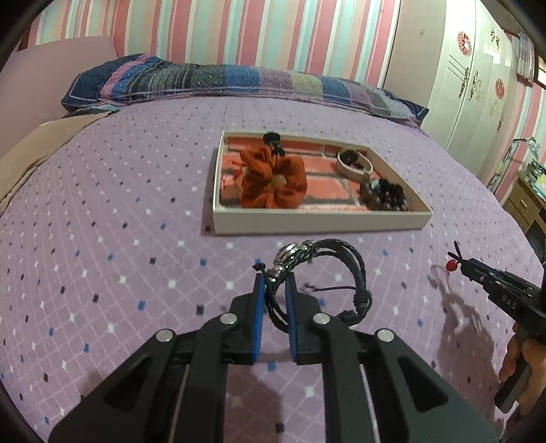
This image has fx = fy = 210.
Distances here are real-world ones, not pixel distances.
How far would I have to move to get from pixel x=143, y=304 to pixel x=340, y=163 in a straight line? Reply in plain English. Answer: Best guess: 36.9 centimetres.
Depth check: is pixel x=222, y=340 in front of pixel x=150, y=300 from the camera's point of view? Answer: yep
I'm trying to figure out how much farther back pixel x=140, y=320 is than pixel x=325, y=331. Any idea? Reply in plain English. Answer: Depth difference is 6.8 centimetres.
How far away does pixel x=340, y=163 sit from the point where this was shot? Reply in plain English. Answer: Depth: 36.5 centimetres.
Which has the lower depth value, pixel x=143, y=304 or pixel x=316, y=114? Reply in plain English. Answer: Pixel x=143, y=304, it seems.
